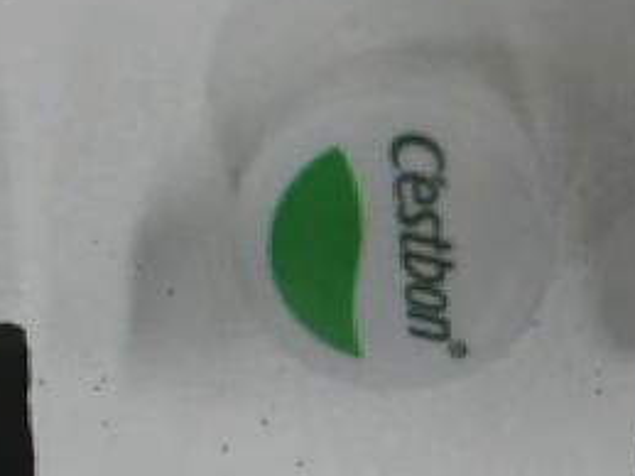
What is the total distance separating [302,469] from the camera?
0.127m

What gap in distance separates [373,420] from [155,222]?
0.030 metres

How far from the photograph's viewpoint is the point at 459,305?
0.103m

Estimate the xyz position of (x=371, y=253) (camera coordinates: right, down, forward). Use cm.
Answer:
(0.5, 0.1, 10.2)

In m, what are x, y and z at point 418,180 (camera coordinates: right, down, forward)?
(0.008, -0.005, 0.099)

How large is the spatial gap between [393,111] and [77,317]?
0.045m

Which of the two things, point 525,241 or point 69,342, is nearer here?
point 525,241

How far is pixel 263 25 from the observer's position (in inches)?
4.29

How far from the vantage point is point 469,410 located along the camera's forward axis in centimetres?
12.2

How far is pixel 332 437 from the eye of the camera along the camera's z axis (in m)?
0.125

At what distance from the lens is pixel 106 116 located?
11.5 cm

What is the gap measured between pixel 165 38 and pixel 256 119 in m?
0.011

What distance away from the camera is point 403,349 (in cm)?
10.5

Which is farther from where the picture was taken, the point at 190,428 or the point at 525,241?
the point at 190,428

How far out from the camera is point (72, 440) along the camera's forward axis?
13.0 cm

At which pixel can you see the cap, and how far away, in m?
(388,256), 0.102 m

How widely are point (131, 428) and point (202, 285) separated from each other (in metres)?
0.019
